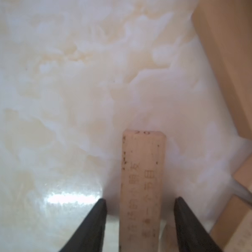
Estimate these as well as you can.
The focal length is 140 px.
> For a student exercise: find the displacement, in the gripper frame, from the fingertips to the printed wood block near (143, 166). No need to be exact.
0 centimeters to the right, 4 centimeters up and 0 centimeters back
